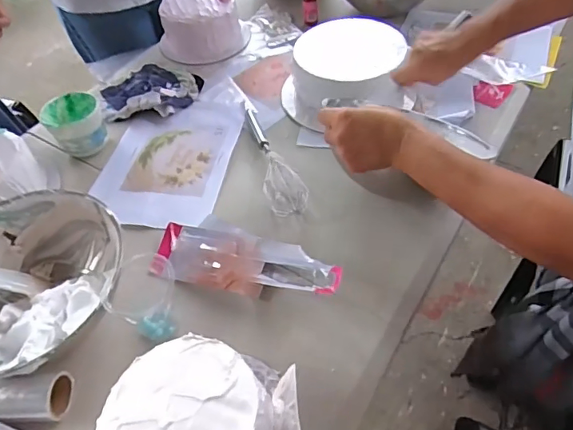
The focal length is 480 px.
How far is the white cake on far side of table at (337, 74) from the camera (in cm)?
87.4
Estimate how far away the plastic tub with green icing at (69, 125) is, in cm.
82.1
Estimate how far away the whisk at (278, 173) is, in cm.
77.5
